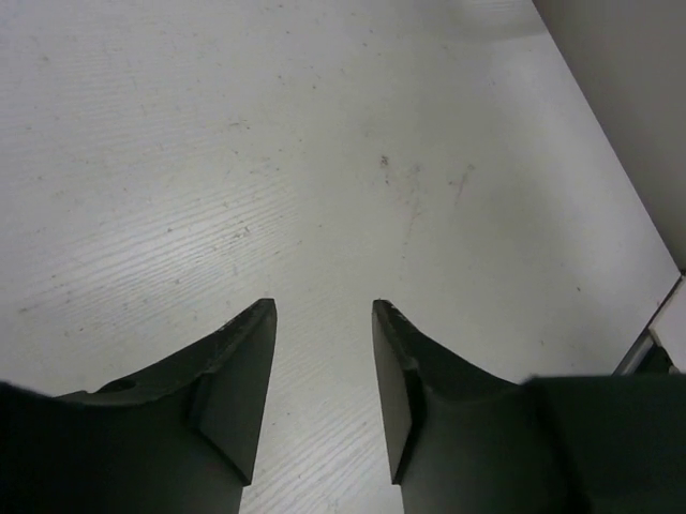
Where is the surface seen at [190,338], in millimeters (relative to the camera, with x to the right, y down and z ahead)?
(-76, 40, 218)

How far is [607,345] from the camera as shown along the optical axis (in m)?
0.407

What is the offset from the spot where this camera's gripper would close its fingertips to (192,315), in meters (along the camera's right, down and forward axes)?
(-0.071, 0.011, 0.072)

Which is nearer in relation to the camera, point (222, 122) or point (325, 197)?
point (222, 122)

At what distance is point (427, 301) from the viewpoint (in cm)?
30.5

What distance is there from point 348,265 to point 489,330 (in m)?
0.134

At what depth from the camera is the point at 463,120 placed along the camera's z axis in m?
0.388

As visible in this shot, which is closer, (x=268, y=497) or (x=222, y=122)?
(x=268, y=497)

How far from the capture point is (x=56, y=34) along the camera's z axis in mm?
225

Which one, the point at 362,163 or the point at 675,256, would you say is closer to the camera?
the point at 362,163

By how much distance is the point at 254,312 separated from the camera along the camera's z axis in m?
0.127

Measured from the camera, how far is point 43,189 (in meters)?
0.202

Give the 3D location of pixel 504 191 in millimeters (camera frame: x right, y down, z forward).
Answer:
(159, -67, 390)

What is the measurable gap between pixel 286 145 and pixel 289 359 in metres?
0.141

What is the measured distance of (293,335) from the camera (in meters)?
0.247

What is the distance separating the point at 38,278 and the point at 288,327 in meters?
0.127

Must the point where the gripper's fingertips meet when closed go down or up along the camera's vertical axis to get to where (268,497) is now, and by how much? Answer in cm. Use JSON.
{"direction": "down", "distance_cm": 10.5}

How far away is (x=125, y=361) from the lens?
0.200 meters

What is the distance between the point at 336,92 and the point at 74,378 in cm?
25.3

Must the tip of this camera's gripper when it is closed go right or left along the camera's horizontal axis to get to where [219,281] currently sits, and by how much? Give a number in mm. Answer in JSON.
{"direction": "left", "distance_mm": 60}

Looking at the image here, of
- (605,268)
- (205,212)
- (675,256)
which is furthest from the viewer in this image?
(675,256)

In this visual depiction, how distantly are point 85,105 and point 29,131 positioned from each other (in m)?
0.031

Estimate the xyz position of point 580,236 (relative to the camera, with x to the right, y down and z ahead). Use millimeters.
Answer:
(258, -28, 436)

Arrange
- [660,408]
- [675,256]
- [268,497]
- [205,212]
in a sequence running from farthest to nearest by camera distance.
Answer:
[675,256], [205,212], [268,497], [660,408]

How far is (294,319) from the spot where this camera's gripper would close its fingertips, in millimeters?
104

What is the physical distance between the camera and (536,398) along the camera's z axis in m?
0.033

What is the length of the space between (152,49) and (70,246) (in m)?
0.133
